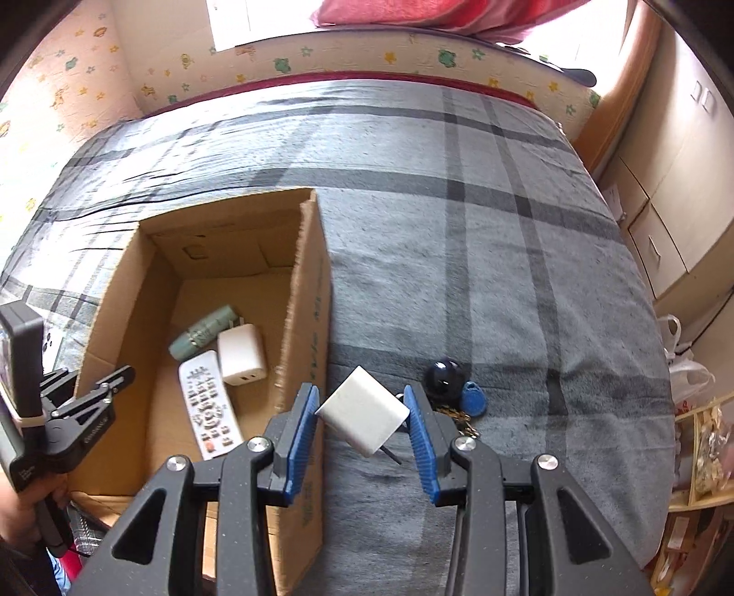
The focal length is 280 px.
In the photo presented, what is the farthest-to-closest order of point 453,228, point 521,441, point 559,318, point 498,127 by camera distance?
point 498,127, point 453,228, point 559,318, point 521,441

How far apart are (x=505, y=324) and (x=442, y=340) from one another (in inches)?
2.95

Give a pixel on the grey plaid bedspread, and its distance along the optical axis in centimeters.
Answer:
[459, 229], 34.7 centimeters

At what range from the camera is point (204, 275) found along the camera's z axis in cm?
31.8

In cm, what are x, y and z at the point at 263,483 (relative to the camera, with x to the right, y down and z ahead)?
(-2.7, 4.5, 6.4)

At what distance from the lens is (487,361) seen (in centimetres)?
26.0

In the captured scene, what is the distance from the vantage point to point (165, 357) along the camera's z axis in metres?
0.274

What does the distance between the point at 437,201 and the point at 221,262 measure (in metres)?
0.301

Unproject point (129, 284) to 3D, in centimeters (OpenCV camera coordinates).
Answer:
(-24.3, -3.5, 21.9)

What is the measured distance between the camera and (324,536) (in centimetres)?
18.9

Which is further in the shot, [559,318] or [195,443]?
[559,318]

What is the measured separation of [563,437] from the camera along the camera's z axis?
213 millimetres

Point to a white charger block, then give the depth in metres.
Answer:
(363, 420), 0.106 metres

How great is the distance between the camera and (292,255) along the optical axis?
293mm

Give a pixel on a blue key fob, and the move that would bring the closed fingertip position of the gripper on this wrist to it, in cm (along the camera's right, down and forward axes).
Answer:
(473, 399), offset (10.3, 4.0, 11.4)

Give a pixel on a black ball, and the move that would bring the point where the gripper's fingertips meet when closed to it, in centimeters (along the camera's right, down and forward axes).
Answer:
[443,378], offset (6.7, 1.5, 9.8)

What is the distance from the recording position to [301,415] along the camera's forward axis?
9.3cm

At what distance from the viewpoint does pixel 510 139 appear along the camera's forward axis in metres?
0.480

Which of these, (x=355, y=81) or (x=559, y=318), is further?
(x=355, y=81)

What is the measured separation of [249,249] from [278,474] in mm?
263

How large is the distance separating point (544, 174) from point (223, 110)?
2.859 ft
